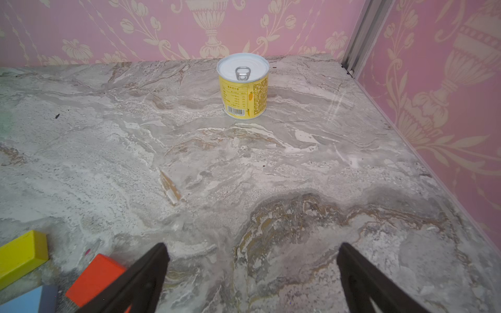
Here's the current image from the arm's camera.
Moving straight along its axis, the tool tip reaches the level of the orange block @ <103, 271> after 0.9in.
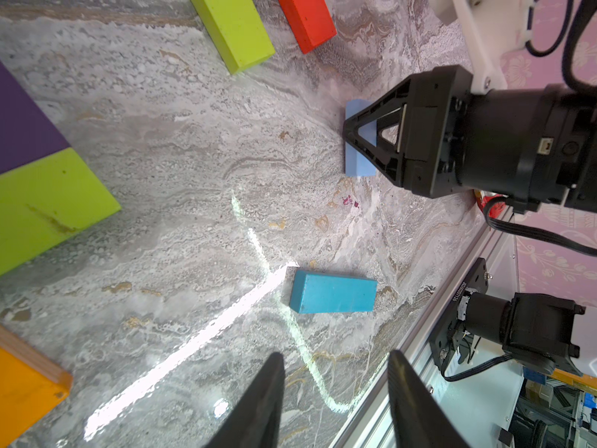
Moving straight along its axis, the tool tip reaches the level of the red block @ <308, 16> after 6.3in.
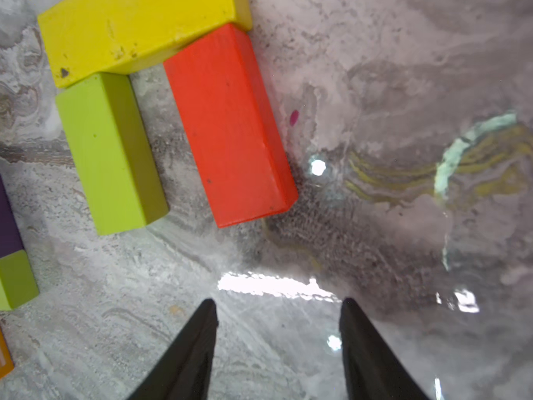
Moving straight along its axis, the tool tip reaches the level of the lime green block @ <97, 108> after 1.6in.
